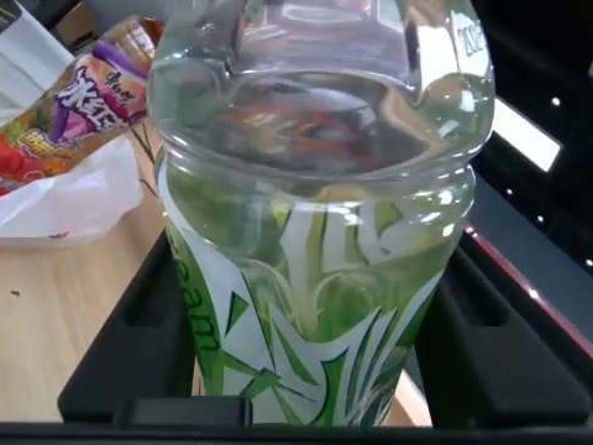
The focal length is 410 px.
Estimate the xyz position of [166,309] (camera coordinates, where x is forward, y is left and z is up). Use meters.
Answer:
(0.085, 0.028, -0.019)

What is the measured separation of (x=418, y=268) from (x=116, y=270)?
0.378 m

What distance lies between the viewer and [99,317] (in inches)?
12.57

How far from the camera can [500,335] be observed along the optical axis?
0.078 m

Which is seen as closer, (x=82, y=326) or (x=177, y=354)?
(x=177, y=354)

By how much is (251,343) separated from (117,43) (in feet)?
0.834

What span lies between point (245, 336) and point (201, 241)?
22 millimetres

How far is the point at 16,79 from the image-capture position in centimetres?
36.5

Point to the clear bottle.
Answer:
[310,247]

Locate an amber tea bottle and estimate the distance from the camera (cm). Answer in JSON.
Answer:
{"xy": [51, 111], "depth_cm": 26.0}

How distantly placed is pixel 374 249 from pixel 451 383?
32 mm

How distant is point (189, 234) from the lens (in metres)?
0.076

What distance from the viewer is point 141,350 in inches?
2.88

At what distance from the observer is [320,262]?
72mm

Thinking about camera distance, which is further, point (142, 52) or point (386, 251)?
point (142, 52)

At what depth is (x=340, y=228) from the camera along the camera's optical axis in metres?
0.071

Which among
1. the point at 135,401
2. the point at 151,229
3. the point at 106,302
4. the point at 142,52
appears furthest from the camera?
the point at 151,229

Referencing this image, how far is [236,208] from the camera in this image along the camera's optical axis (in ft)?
0.236

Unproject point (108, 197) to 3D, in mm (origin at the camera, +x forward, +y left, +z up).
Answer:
(305, 149, 20)
